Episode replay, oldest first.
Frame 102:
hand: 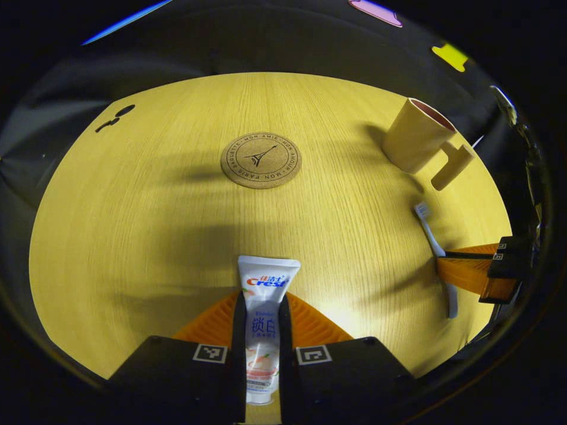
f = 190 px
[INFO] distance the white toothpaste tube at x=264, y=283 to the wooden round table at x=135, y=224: 139 mm.
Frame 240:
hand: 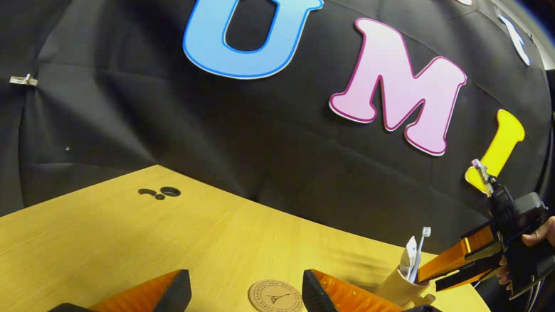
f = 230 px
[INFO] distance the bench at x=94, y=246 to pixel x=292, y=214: 500 mm.
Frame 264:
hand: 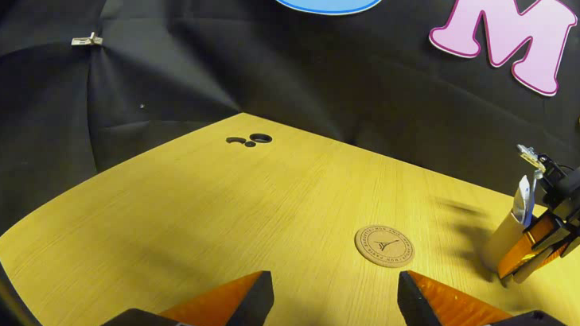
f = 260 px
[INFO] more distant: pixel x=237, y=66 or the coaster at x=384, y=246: Pixel x=237, y=66.
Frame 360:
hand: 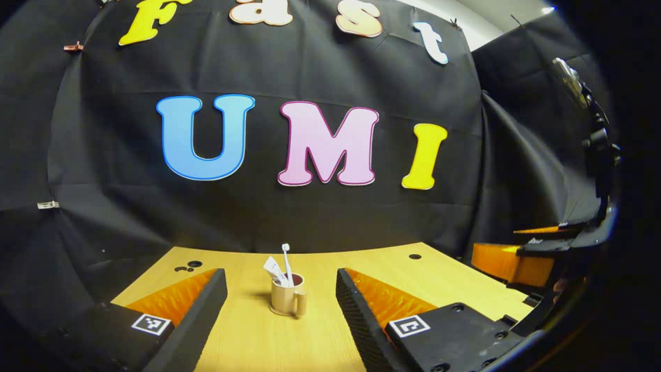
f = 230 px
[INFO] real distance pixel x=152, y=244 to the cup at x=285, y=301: 579 mm.
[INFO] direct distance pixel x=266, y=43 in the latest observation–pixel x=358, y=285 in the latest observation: 839 mm.
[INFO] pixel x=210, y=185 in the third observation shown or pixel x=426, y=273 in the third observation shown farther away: Pixel x=210, y=185 in the third observation shown.
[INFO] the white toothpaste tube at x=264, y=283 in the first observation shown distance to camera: 123 mm.
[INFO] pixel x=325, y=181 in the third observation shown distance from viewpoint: 437 mm.
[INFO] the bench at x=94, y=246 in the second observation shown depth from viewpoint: 218 mm.
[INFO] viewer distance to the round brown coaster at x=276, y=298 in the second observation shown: 263 mm.
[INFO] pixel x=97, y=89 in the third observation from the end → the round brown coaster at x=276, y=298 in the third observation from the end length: 703 mm.
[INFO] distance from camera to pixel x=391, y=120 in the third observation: 552 mm.
